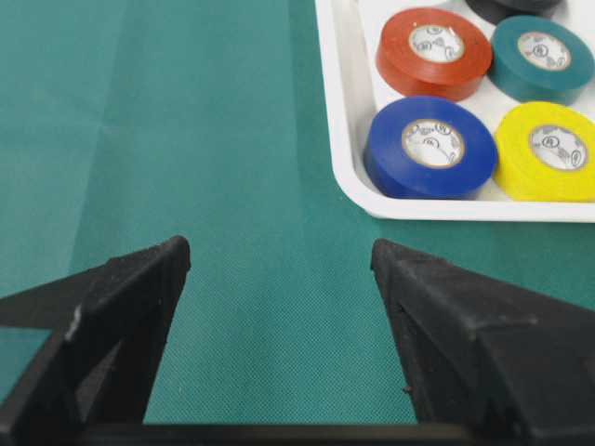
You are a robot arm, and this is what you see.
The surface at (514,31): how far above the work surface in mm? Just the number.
22
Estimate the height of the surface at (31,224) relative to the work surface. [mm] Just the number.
0
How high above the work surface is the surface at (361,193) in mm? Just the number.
35
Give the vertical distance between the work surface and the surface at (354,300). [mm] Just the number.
0
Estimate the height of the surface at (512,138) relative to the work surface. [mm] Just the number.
20
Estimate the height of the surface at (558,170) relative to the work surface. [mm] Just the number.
20
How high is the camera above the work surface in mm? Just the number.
275
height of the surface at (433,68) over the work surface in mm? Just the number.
21
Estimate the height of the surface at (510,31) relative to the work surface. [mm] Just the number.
21
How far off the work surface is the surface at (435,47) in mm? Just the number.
18
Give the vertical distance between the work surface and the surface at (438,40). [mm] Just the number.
18
